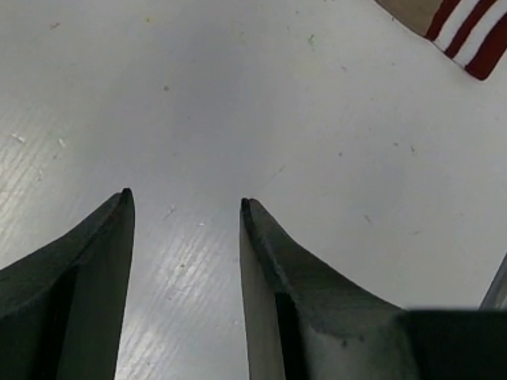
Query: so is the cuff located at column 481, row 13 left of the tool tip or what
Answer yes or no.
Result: no
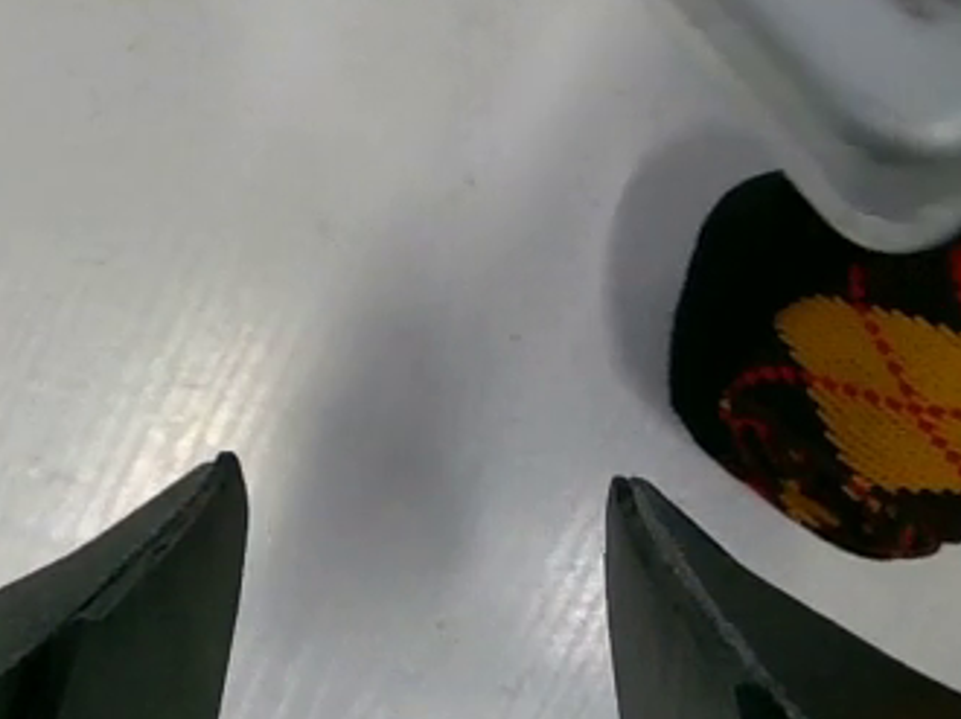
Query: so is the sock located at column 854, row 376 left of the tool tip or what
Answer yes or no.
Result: no
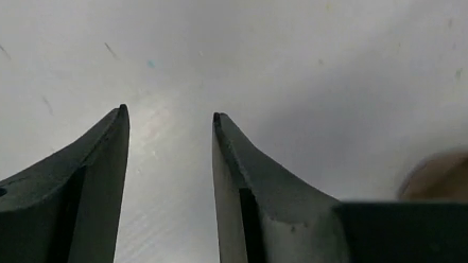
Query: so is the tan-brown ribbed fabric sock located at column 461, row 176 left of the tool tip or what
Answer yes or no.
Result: no
